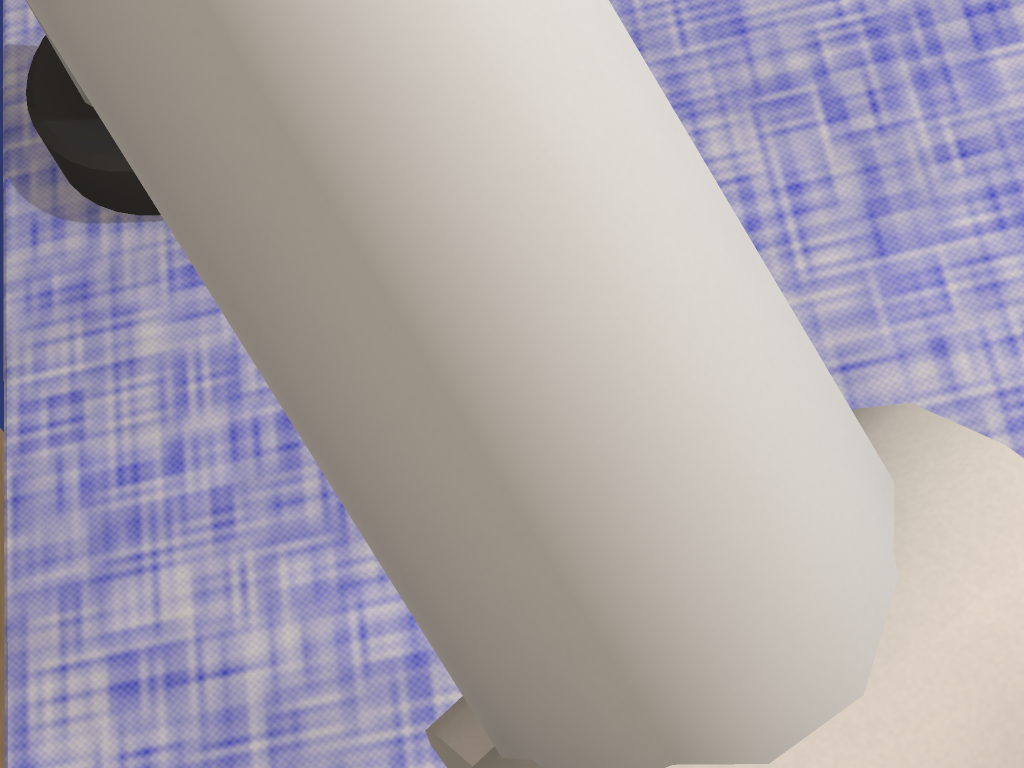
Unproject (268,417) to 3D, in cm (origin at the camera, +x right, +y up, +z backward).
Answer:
(-8.4, -1.2, -74.8)

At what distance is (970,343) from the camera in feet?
2.322

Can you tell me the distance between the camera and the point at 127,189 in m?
0.787

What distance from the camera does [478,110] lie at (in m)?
0.217

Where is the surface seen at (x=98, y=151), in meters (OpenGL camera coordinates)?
(-0.148, 0.083, -0.779)

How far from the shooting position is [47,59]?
0.807 metres

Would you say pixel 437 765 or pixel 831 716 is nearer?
pixel 831 716

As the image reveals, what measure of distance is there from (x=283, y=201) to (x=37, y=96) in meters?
0.605

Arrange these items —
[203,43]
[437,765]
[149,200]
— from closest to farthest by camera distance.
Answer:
[203,43] → [437,765] → [149,200]

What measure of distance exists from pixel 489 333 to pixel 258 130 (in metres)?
0.031

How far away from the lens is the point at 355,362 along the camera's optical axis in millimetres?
224

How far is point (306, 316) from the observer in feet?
0.737

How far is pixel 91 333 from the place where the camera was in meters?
0.782

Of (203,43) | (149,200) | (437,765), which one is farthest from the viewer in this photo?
(149,200)

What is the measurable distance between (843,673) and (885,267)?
517 millimetres

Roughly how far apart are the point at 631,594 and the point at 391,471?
2.8 cm

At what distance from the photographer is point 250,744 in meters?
0.685

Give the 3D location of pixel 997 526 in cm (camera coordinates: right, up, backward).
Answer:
(5.2, -1.5, -23.3)

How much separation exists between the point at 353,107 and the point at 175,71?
0.063 ft

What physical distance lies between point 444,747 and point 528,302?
32.4 cm

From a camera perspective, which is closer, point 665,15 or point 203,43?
point 203,43

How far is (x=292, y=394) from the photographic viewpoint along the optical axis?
23.5 centimetres
